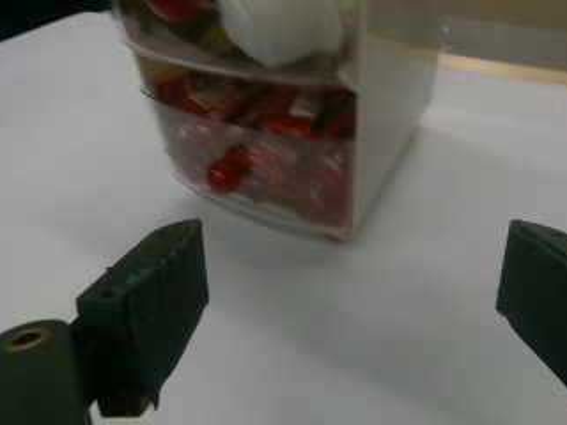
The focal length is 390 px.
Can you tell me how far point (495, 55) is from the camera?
1.914m

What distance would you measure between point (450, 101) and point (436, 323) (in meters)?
0.222

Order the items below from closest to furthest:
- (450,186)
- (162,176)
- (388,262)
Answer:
1. (388,262)
2. (450,186)
3. (162,176)

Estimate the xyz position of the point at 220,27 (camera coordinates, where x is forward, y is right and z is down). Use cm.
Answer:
(14.9, -2.4, -7.1)

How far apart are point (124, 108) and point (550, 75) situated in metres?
0.434

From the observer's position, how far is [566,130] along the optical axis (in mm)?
286

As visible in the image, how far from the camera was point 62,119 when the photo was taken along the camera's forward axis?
1.169 ft

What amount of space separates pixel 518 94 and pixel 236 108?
27.1 centimetres

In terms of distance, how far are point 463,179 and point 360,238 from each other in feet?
0.299

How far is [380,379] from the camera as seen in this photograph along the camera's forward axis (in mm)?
168

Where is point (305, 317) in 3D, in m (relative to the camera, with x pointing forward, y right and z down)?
(0.193, 0.012, 0.053)

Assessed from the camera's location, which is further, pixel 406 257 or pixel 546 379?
pixel 406 257

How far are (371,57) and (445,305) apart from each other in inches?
4.96

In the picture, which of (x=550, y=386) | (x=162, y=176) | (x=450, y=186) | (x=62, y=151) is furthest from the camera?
(x=62, y=151)

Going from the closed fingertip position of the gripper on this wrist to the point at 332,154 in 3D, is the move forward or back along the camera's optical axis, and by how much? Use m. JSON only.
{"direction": "forward", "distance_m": 0.061}

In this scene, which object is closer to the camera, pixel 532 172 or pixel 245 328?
pixel 245 328

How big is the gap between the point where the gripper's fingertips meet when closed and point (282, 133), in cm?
8.2

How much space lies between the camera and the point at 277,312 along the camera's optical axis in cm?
19.7

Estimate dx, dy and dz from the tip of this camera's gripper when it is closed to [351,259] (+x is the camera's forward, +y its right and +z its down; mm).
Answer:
(105, 20, 20)

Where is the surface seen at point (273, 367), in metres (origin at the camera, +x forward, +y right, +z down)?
(0.178, -0.004, 0.071)

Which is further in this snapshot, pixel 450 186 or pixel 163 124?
pixel 450 186

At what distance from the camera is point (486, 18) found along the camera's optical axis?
1.347m

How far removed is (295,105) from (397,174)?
111 millimetres

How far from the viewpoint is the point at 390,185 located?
0.845 feet

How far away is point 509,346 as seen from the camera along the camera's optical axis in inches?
6.74

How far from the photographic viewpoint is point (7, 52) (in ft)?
1.565

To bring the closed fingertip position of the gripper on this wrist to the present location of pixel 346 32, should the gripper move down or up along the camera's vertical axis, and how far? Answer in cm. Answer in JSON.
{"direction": "up", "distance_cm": 7.0}
